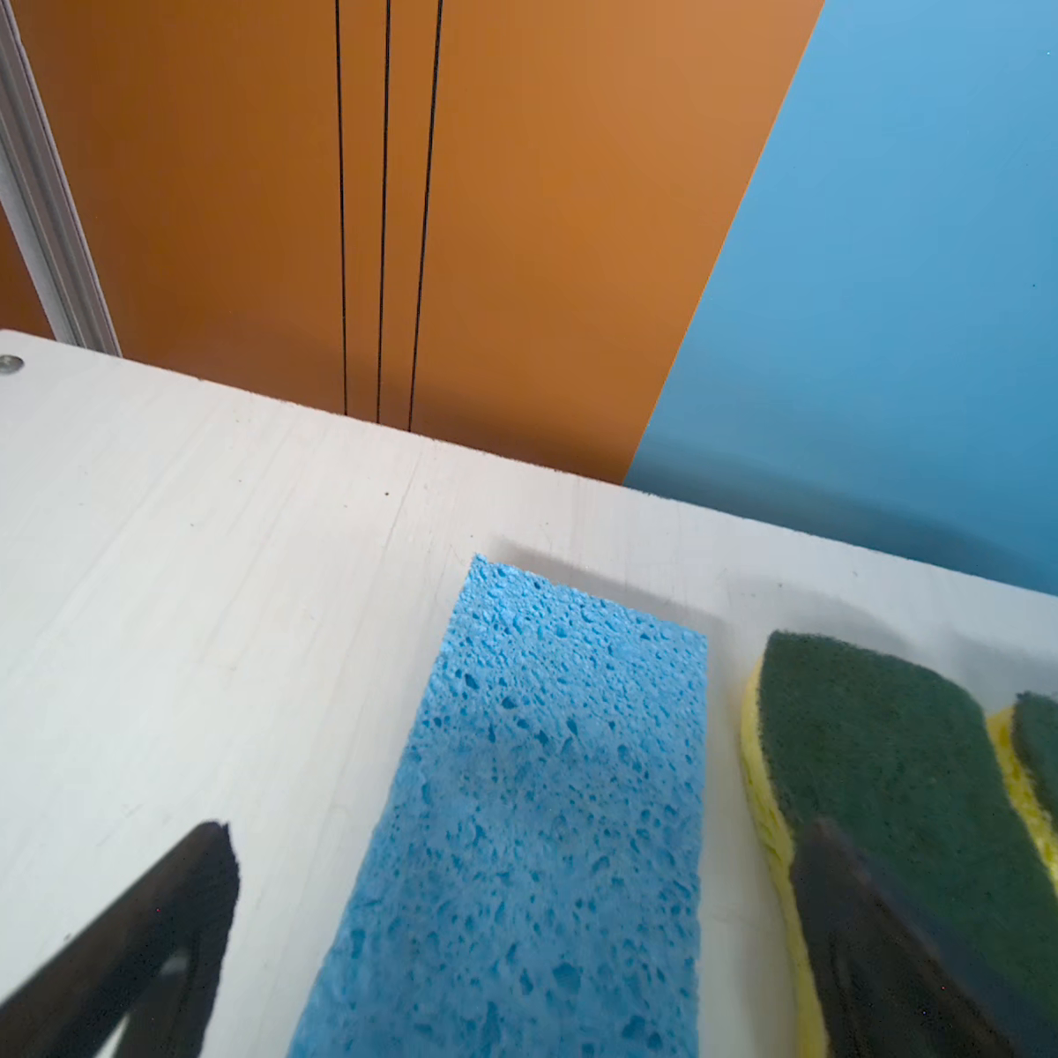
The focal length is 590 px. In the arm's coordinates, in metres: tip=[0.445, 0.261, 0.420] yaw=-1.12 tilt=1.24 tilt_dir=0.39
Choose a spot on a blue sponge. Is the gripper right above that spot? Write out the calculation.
Blue sponge: at (517, 935)
Spot straight below the gripper: (478, 918)
Error right in the picture ≈ 0.008 m
Error up in the picture ≈ -0.003 m
Picture right, in the arm's axes = (cos(yaw), sin(yaw)) = (cos(-1.12), sin(-1.12)) = (0.436, -0.900)
Picture up, in the arm's axes = (-sin(yaw), cos(yaw)) = (0.900, 0.436)
Move = error right * picture right + error up * picture up = 0.008 * (0.436, -0.900) + (-0.003) * (0.900, 0.436) = (0.001, -0.009) m
Goal = tip + move = (0.445, 0.261) + (0.001, -0.009) = (0.446, 0.252) m
Distance to move = sqrt(0.001^2 + (-0.009)^2) = 0.009 m
Lined up (within 0.02 m)? 0.009 < 0.02, so yes
